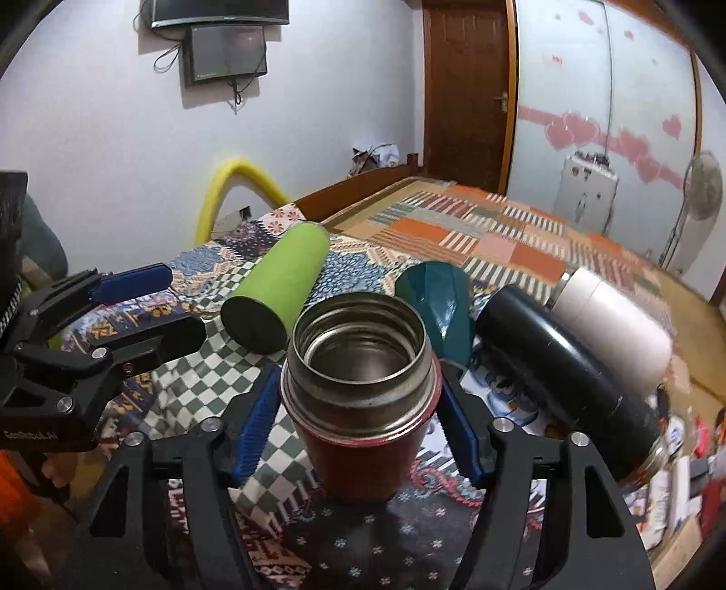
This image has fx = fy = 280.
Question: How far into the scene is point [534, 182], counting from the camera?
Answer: 1.600 meters

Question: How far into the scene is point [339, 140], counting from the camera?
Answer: 1.670 meters

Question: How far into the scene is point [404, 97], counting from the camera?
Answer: 2.063 meters

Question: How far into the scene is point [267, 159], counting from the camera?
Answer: 1.290 meters

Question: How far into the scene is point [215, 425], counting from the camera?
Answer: 0.073 meters

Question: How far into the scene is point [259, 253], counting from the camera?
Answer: 0.615 meters

